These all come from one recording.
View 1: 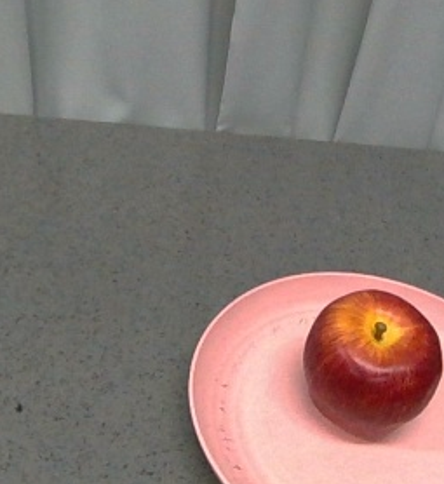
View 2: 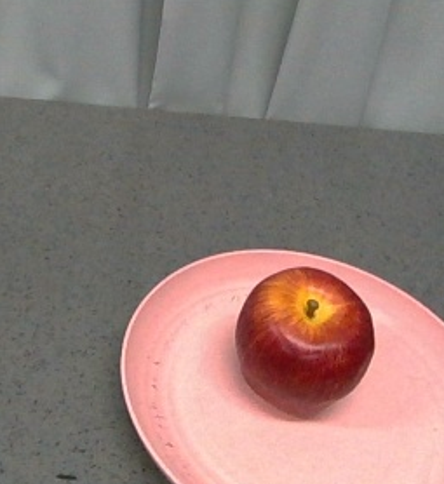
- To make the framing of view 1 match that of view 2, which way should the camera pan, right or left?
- Right.
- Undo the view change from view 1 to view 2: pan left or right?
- Left.
